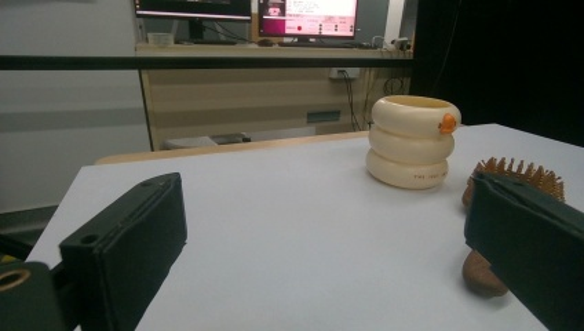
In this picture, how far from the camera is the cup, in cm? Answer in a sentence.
The range from the camera to the cup is 34.3 cm.
